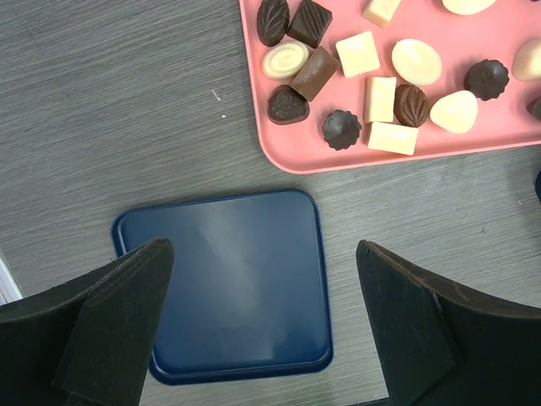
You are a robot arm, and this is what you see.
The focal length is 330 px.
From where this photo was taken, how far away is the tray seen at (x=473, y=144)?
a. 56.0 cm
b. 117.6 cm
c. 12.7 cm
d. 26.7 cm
d
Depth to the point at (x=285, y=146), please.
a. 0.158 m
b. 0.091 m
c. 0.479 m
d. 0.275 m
d
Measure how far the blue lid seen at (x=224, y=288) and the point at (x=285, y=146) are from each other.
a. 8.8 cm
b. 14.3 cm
b
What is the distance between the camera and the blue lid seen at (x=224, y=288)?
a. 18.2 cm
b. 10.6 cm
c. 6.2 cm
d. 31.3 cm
d
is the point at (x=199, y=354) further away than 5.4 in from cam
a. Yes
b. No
a
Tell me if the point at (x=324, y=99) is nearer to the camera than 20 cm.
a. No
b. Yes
a
